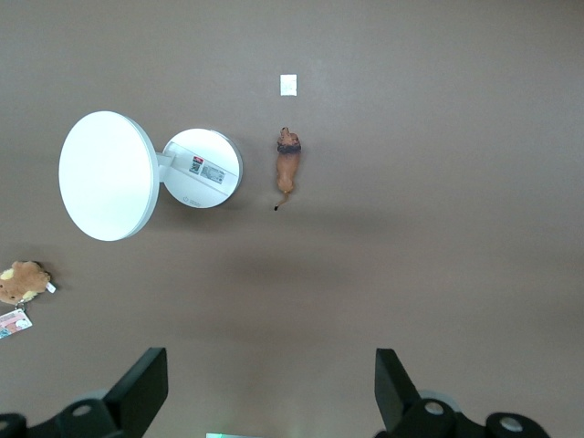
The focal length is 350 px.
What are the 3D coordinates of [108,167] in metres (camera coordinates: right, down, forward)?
(-0.165, -0.049, 0.311)

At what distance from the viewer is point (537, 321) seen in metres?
0.615

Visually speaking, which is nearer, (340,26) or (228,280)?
(340,26)

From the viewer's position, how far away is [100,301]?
0.605 metres

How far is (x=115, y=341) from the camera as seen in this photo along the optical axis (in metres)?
0.623

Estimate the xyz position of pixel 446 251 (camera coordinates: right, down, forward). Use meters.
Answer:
(0.252, 0.047, 0.585)

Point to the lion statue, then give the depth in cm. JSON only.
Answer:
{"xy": [289, 167], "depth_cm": 50.1}

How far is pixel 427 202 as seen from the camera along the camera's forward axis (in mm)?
566

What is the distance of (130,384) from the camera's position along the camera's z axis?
11.9 centimetres

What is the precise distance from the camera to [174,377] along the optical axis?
640 millimetres

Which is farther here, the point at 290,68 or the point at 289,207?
the point at 289,207

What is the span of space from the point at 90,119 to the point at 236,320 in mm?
406

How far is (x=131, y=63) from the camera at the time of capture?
1.694ft

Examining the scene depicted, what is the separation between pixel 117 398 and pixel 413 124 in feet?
1.736

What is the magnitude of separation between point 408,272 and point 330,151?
24.1cm

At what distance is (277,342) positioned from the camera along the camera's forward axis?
62.4 cm

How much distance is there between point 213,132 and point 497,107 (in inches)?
16.87
